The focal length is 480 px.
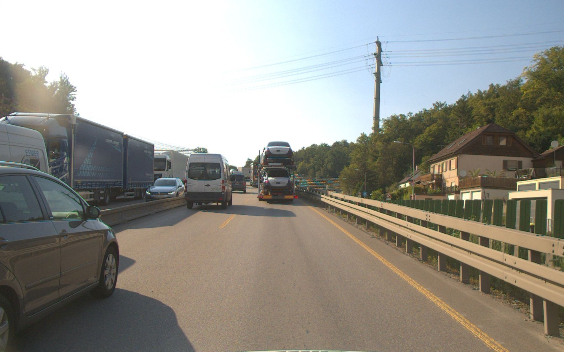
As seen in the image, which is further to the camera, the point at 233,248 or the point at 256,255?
the point at 233,248

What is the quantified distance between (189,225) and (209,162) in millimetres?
7371

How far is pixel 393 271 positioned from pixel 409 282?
0.83 metres

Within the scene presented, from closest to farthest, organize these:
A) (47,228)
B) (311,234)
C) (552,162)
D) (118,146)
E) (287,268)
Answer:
(47,228), (287,268), (311,234), (118,146), (552,162)

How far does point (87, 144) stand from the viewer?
73.7ft

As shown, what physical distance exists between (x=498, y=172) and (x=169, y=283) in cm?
5021

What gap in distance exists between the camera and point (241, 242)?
11343 mm

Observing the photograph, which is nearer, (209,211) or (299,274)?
(299,274)

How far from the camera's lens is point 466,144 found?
57.9 m

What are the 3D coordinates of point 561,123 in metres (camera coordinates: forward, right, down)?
(73.20, 43.04, -7.69)

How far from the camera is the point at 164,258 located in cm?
912

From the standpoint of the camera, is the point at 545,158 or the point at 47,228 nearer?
the point at 47,228

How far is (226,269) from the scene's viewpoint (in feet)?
26.6

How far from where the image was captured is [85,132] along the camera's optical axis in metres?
22.2

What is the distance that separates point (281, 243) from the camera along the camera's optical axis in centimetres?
1128

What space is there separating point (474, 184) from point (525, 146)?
528 inches

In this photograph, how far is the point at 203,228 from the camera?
1453cm

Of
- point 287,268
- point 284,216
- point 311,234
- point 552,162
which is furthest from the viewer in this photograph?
point 552,162

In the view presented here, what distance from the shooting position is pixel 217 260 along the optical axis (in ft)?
29.2

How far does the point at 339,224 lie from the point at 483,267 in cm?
995

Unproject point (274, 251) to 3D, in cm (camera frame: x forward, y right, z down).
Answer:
(995, -15, 149)

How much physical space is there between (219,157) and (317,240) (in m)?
11.7

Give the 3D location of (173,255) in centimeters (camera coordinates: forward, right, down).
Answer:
(939, -213, 149)
